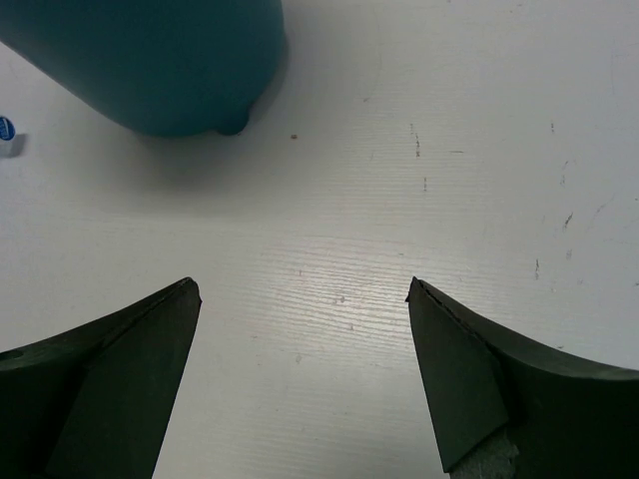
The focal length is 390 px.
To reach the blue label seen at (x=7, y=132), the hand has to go left.
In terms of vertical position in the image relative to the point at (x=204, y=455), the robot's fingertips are further up.
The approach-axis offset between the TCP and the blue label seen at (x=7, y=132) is 273 millimetres.
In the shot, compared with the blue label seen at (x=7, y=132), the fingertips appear lower.
